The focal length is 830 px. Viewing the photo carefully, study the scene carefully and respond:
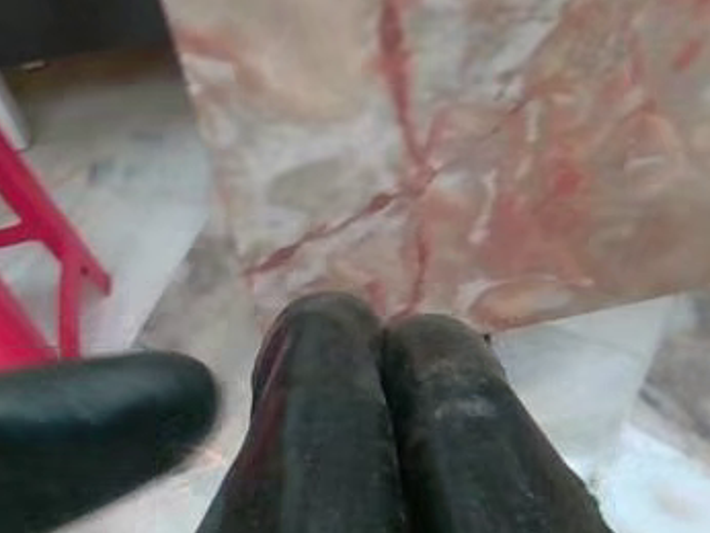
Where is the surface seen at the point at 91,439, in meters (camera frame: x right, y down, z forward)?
(-0.037, 0.024, 0.114)

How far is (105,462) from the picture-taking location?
117mm

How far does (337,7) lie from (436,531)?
509mm

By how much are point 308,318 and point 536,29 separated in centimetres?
51.0

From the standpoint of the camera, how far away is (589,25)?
1.876 ft

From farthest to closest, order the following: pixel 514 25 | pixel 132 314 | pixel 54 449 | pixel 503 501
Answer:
pixel 132 314 → pixel 514 25 → pixel 54 449 → pixel 503 501

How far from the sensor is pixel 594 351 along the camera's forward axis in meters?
0.998

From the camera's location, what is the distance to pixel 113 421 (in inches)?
4.50

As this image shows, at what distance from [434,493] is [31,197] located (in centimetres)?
103.7

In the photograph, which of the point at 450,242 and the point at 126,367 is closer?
the point at 126,367

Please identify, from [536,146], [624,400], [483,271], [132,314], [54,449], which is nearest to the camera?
[54,449]

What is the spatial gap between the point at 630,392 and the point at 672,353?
0.075 meters

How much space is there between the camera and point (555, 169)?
65.3 cm

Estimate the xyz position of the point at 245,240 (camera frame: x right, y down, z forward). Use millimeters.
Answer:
(-88, -20, 652)

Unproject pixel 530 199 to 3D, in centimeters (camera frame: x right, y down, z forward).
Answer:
(13.9, -5.3, 67.0)

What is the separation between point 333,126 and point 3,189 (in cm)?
56.3

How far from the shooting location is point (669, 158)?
2.183 ft

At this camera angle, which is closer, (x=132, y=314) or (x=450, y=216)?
(x=450, y=216)

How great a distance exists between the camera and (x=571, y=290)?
74.9 centimetres

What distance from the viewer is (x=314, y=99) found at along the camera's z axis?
0.577m

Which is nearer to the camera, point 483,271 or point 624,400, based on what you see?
point 483,271

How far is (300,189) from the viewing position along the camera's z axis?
24.71 inches

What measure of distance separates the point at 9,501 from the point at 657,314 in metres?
0.997
